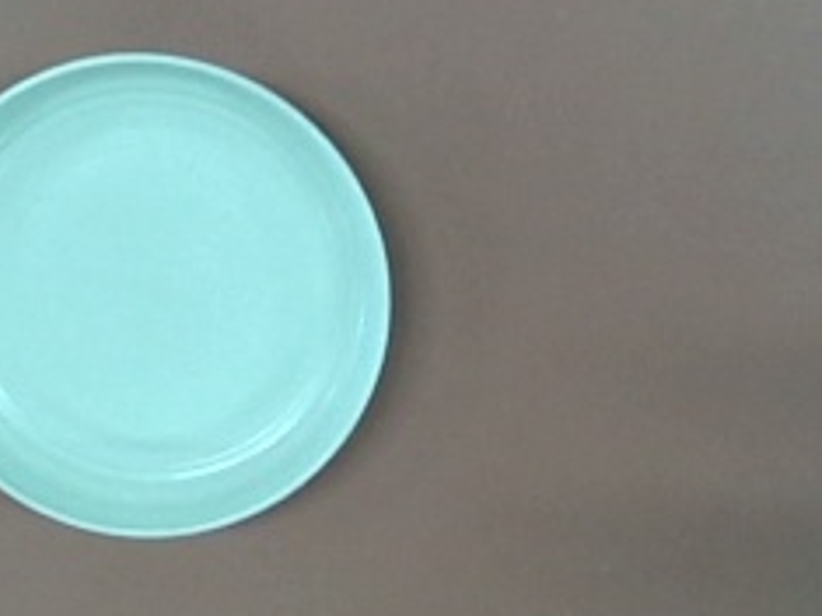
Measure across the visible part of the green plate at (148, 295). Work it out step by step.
True size ≈ 20.1 cm
Edges: (145, 54), (145, 537)
Size in pixels = 537 - 54 = 483 px
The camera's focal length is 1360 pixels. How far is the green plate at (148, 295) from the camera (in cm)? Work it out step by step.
Depth = focal length · true size / size in pixels = 1360 · 20.1 / 483 = 56.6 cm
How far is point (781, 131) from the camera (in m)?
0.545
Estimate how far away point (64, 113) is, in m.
0.543
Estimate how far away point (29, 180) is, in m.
0.552
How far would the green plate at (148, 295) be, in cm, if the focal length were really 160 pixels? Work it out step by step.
Depth = focal length · true size / size in pixels = 160 · 20.1 / 483 = 6.7 cm
